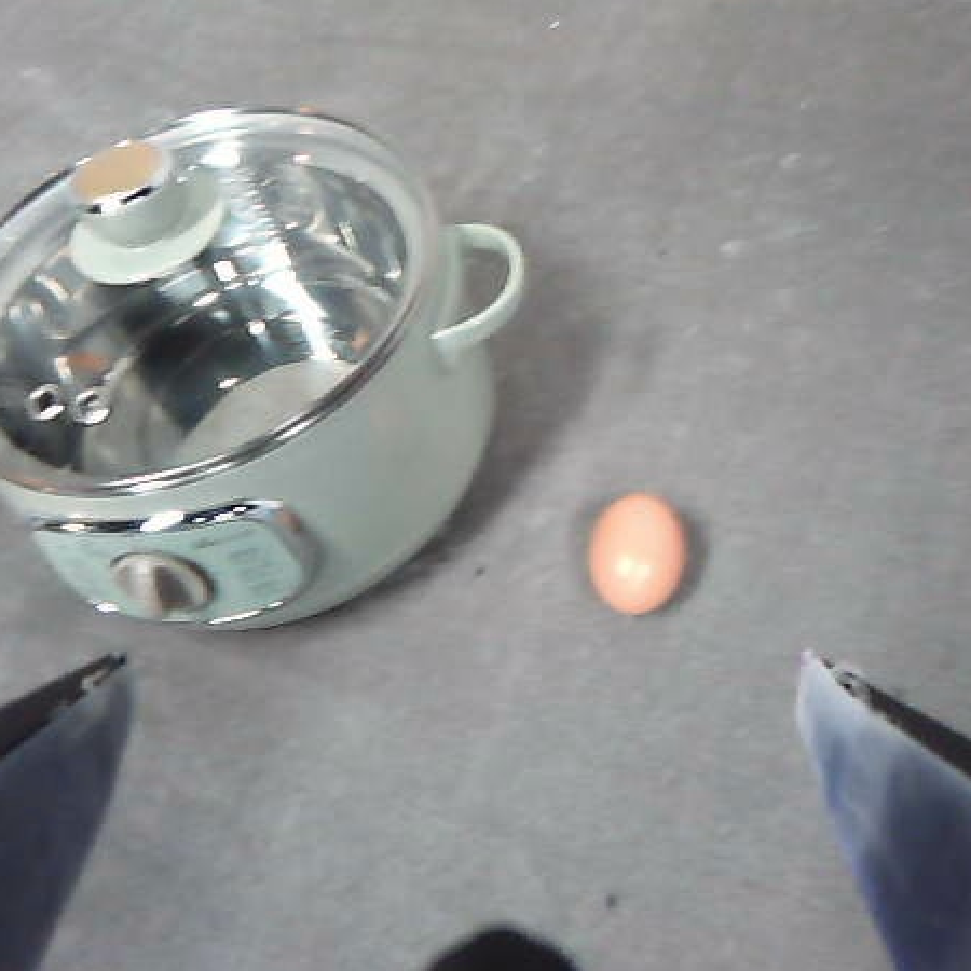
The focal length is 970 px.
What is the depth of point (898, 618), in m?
0.427
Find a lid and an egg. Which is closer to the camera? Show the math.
Lid: at (197, 290), depth ≈ 51.4 cm
Egg: at (637, 549), depth ≈ 43.1 cm
Comparison: 43.1 < 51.4
Closer to the camera: egg
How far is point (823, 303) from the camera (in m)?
0.536
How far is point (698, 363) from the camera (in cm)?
52.9
